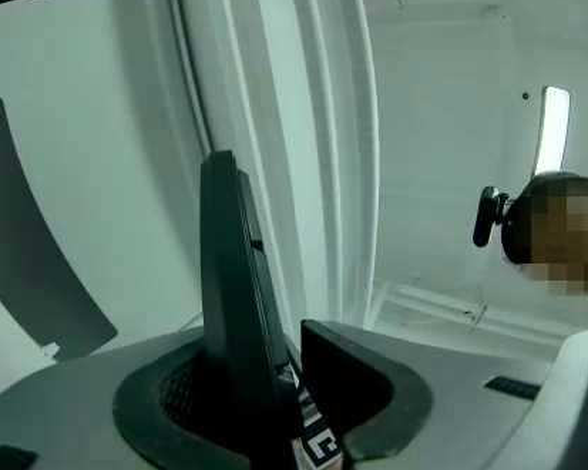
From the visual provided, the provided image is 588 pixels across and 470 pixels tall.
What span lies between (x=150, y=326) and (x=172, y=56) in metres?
1.382

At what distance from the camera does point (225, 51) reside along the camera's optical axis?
76.0 cm

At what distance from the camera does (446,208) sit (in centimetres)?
166.9

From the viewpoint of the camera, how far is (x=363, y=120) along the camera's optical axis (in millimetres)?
803

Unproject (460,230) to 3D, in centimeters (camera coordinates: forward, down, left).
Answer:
(168.1, -2.3, -147.0)

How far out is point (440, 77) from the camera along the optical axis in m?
1.236

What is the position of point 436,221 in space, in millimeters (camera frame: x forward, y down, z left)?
(1758, -104, -1266)

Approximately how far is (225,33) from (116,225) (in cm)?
100.3

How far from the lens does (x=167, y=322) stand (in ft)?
3.385

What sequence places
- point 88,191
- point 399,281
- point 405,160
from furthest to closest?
point 399,281, point 405,160, point 88,191

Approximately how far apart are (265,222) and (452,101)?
165.9 cm

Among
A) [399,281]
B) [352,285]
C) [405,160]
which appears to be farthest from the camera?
[399,281]

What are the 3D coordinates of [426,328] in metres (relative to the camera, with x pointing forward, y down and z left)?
(1.982, 0.959, -1.359)

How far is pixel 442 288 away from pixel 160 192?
8.117ft

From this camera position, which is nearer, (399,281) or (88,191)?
(88,191)

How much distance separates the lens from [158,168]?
0.844 m

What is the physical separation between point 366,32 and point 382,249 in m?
1.880

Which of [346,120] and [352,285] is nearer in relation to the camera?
[346,120]

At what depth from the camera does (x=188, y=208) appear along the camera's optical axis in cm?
102.0

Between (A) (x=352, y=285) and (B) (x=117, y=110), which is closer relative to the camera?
(B) (x=117, y=110)

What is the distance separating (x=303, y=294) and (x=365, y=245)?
0.603 metres

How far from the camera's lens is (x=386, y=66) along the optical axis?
136.5cm

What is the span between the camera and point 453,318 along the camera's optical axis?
70.22 inches
